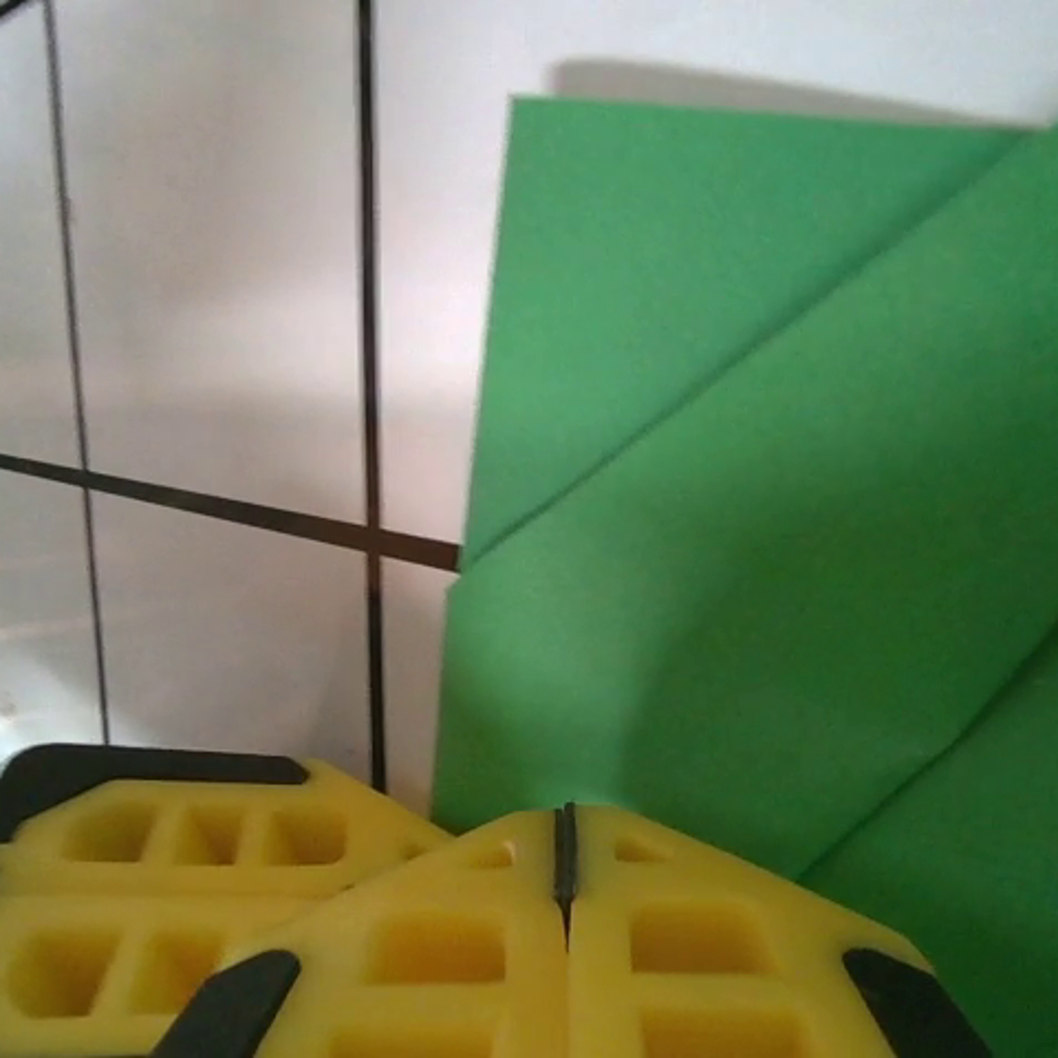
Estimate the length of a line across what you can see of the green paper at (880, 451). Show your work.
True size ≈ 3.5 cm
Opposite edges: (780, 332), (1038, 640)
Size in the image = √((1038 − 780)² + (640 − 332)²) = 402 px
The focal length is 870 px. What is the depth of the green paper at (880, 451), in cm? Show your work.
Depth = focal length × true size ÷ size in the image = 870 × 3.5 ÷ 402 = 7.6 cm
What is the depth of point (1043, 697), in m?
0.073
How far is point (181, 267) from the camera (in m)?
0.154
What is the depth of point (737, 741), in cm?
8.9
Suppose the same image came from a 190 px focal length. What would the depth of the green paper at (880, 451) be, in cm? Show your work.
Depth = focal length × true size ÷ size in the image = 190 × 3.5 ÷ 402 = 1.7 cm
